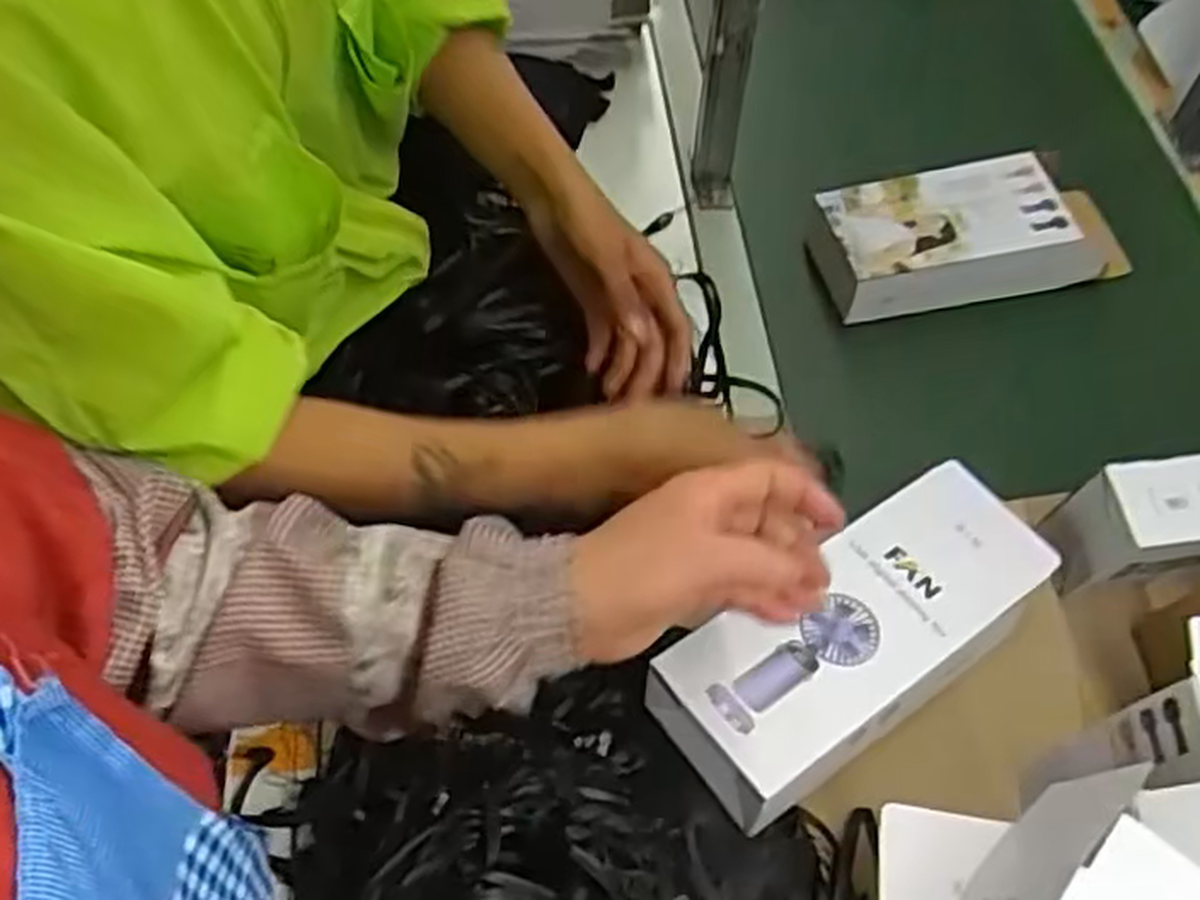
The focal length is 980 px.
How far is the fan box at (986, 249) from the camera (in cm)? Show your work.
Edge pixels: (811, 264), (1097, 209)
Actual size: about 24.0 cm
Size in pixels = sqrt((1097 - 811)^2 + (264 - 209)^2) = 291 px
Distance = focal length * actual size / size in pixels = 980 * 24.0 / 291 = 80.8 cm
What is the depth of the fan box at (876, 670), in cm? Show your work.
Edge pixels: (688, 763), (1013, 512)
Actual size: about 24.3 cm
Size in pixels = sqrt((1013 - 688)^2 + (763 - 512)^2) = 411 px
Distance = focal length * actual size / size in pixels = 980 * 24.3 / 411 = 57.9 cm
